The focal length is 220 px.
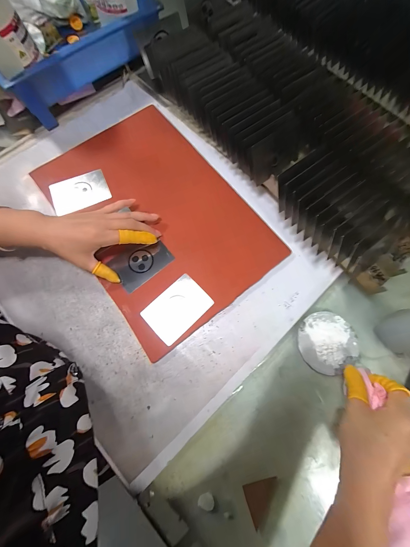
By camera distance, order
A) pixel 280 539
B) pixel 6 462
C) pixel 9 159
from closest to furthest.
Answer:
pixel 6 462
pixel 280 539
pixel 9 159

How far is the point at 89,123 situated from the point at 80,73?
76mm

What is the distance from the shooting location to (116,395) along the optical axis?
11.51 inches

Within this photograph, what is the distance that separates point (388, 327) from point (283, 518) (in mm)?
272

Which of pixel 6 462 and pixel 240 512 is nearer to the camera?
pixel 6 462

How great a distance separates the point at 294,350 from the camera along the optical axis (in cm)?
31.3

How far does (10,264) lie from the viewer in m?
0.342

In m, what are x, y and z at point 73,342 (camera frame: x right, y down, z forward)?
(-0.186, 0.097, 0.312)

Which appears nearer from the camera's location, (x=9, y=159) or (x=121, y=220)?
(x=121, y=220)

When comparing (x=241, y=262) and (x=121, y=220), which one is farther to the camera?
(x=241, y=262)

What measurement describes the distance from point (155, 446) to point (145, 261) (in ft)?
0.808

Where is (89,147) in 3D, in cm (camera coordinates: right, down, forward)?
(-21.2, -23.2, 40.6)

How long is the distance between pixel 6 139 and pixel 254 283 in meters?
0.559

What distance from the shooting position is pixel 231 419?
11.55 inches

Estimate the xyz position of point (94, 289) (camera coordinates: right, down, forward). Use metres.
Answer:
(-0.167, 0.025, 0.334)

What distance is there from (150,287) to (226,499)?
281mm

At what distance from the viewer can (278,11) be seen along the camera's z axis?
43.9 centimetres

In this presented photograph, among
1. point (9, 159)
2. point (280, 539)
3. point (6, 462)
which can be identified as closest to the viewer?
point (6, 462)

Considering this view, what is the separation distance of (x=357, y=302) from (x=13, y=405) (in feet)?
1.454

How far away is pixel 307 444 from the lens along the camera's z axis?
0.285m

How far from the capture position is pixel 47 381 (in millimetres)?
205

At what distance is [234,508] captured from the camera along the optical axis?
0.265 meters

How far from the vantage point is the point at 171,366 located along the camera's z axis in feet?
1.003
